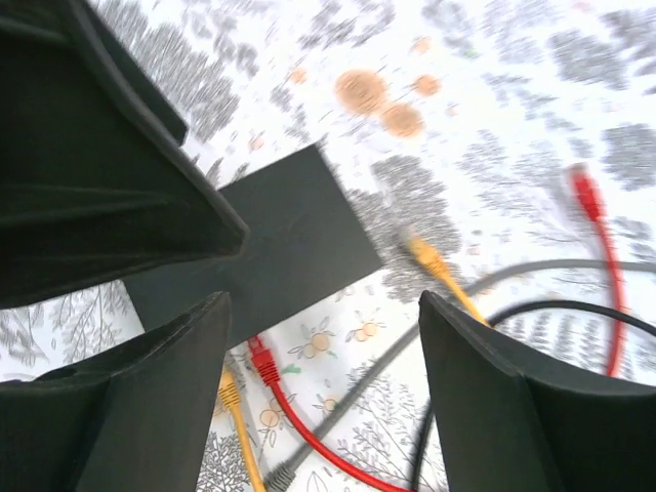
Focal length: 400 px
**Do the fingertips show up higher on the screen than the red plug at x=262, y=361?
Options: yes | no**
yes

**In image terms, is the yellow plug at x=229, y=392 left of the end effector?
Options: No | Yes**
Yes

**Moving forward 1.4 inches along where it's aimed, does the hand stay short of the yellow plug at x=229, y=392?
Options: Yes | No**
No

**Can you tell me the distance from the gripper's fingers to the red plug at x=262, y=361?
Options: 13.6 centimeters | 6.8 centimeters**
13.6 centimeters

